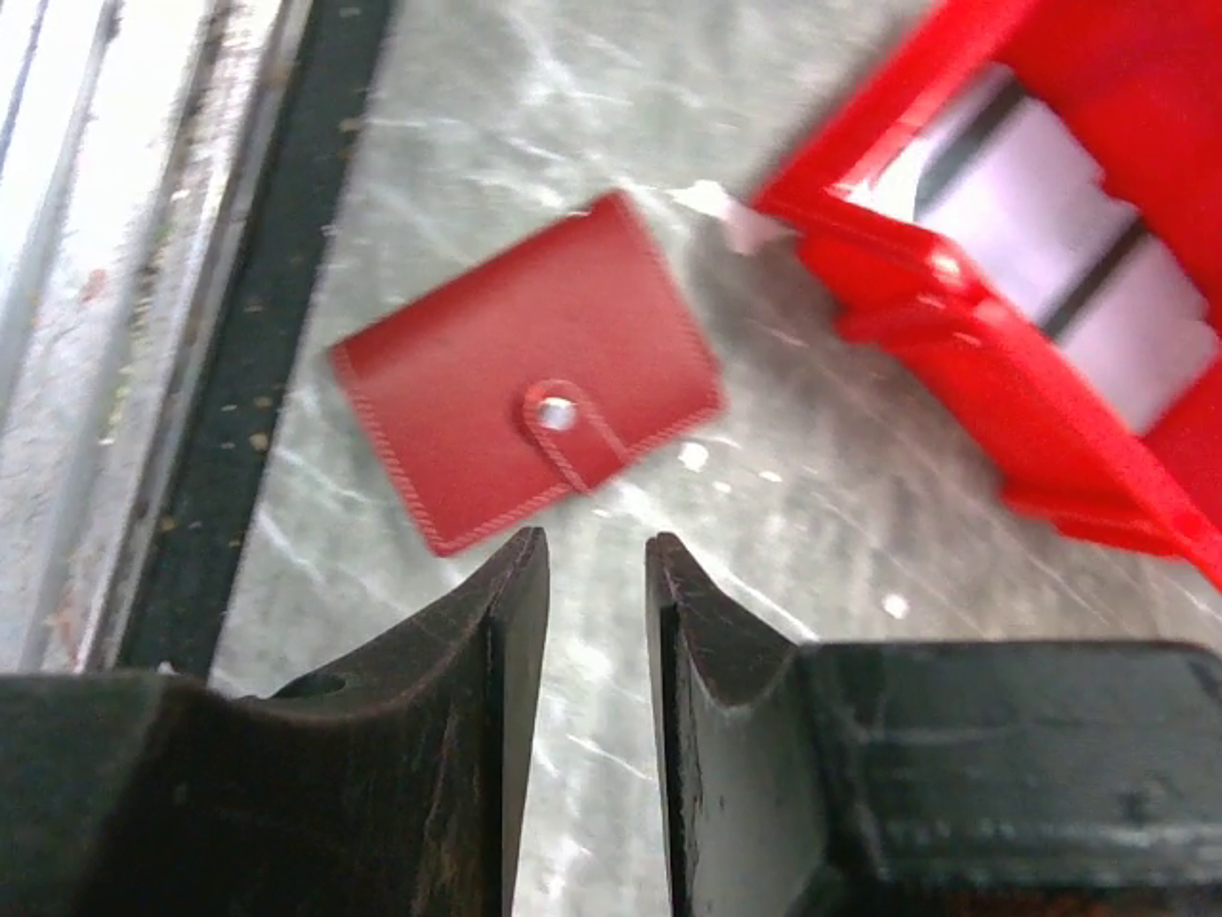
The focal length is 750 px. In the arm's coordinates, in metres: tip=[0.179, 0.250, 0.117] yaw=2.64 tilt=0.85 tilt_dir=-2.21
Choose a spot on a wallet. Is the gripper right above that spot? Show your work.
Wallet: at (541, 371)
Where the gripper would land: (575, 495)
Offset right in the picture ≈ -0.010 m
Offset up in the picture ≈ 0.038 m
Picture right, in the arm's axes = (cos(yaw), sin(yaw)) = (cos(2.64), sin(2.64)) = (-0.877, 0.481)
Picture up, in the arm's axes = (-sin(yaw), cos(yaw)) = (-0.481, -0.877)
Move = offset right · picture right + offset up · picture up = -0.010 · (-0.877, 0.481) + 0.038 · (-0.481, -0.877) = (-0.010, -0.038) m
New position = tip + move = (0.179, 0.250) + (-0.010, -0.038) = (0.169, 0.212) m
Distance to move = √((-0.010)² + (-0.038)²) = 0.039 m
Lined up (within 0.02 m)? 0.039 ≥ 0.02, so no
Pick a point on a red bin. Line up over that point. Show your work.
Red bin: at (1127, 71)
Where the gripper would land: (575, 495)
Offset right in the picture ≈ 0.171 m
Offset up in the picture ≈ 0.133 m
Picture right, in the arm's axes = (cos(yaw), sin(yaw)) = (cos(2.64), sin(2.64)) = (-0.877, 0.481)
Picture up, in the arm's axes = (-sin(yaw), cos(yaw)) = (-0.481, -0.877)
Move = offset right · picture right + offset up · picture up = 0.171 · (-0.877, 0.481) + 0.133 · (-0.481, -0.877) = (-0.214, -0.034) m
New position = tip + move = (0.179, 0.250) + (-0.214, -0.034) = (-0.035, 0.216) m
Distance to move = √((-0.214)² + (-0.034)²) = 0.217 m
Lined up before the move (within 0.02 m)? 0.217 ≥ 0.02, so no
